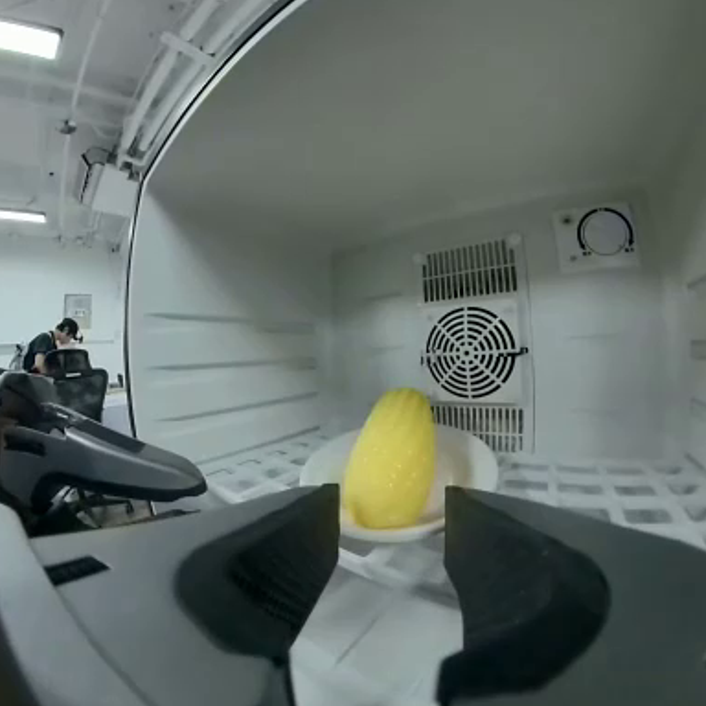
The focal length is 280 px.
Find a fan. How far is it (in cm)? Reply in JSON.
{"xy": [475, 352], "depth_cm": 23.2}
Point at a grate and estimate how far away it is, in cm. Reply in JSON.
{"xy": [620, 493], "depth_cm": 12.7}
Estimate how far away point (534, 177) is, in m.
0.18
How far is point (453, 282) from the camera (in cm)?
25.1
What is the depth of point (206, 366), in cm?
20.7
